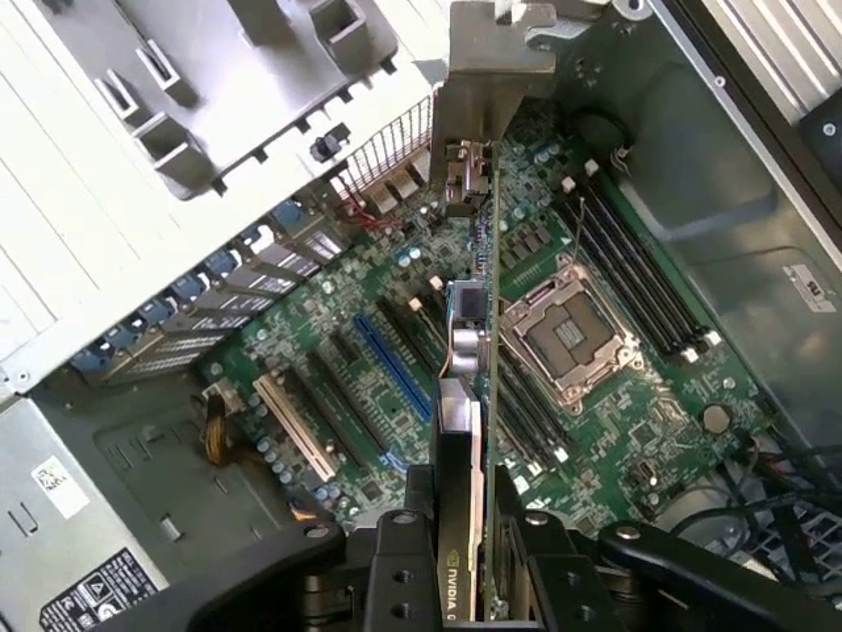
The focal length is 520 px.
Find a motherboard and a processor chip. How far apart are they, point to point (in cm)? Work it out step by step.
Motherboard: at (626, 398), depth ≈ 37.5 cm
Processor chip: at (562, 329), depth ≈ 37.3 cm
Gap across the image ≈ 6.9 cm
Depth gap = 37.5 - 37.3 = 0.2 cm
Straight-line distance = √(gap across the image² + depth gap²) = √(6.9² + 0.2²) = 6.9 cm
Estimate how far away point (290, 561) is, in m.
0.097
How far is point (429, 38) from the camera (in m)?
0.391
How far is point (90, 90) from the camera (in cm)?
39.0
